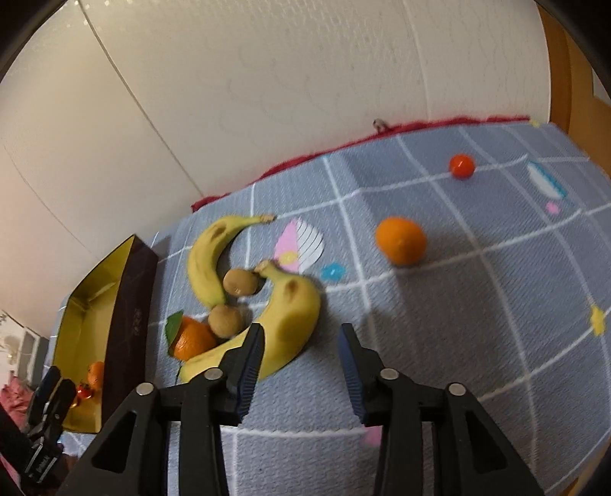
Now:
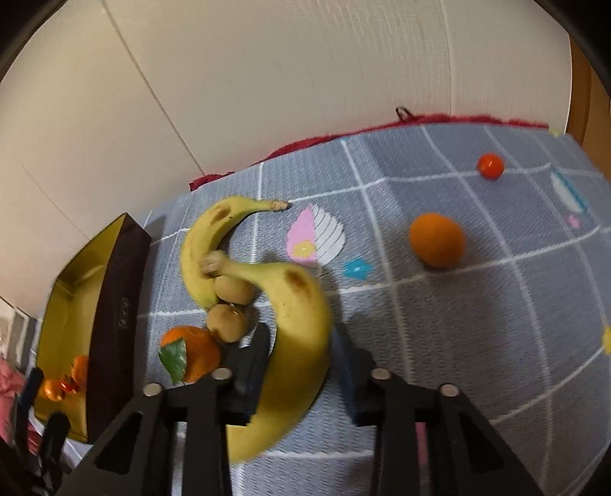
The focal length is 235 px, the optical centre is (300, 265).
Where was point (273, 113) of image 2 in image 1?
[261, 137]
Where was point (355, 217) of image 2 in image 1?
[333, 227]
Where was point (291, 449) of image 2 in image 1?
[278, 428]
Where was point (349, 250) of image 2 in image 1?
[326, 256]
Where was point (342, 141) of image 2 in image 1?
[324, 159]
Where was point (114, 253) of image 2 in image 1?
[126, 270]
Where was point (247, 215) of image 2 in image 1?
[241, 230]
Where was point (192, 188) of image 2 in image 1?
[193, 209]
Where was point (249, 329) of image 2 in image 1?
[243, 328]
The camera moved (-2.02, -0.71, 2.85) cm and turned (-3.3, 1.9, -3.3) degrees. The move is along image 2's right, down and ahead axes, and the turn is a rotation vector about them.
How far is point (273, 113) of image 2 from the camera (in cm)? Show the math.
In image 1: (261, 137)
Lens distortion: too large to triangulate
Depth by eye ≈ 25.7 cm
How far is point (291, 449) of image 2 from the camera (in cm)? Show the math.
In image 1: (278, 428)
Lens distortion: too large to triangulate
Depth by eye ≈ 10.7 cm
